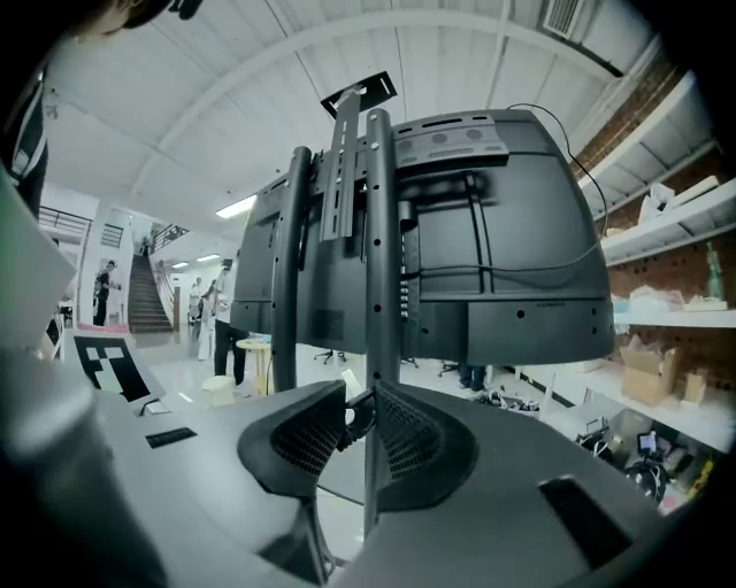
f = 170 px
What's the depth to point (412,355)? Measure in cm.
I'd say 30.4 centimeters.
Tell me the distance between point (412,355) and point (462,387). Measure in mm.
I'd say 2356 millimeters.
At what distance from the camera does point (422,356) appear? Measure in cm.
Close to 29.5 centimeters.
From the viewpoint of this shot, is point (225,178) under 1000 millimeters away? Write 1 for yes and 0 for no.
0
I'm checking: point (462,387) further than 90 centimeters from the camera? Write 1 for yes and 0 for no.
1
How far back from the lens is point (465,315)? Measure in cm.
Close to 26.1 centimeters.
